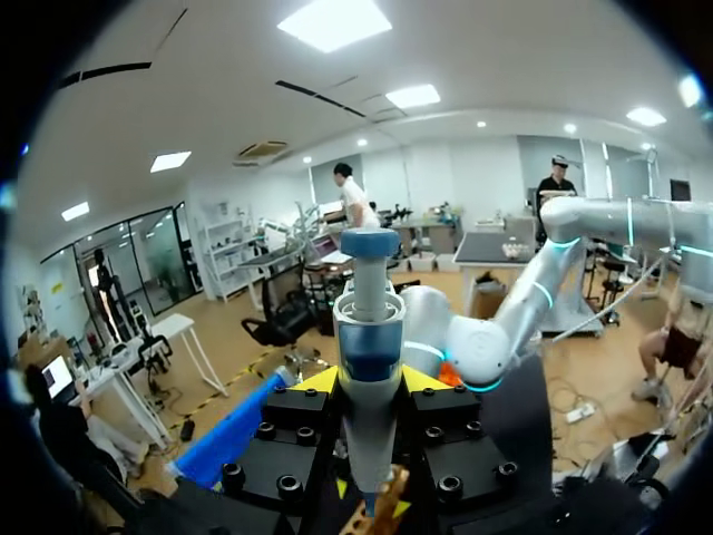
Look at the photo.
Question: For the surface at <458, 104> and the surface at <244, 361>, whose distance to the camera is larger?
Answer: The surface at <458, 104>

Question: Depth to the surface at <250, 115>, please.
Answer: 202 cm

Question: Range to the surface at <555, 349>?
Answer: 150 cm

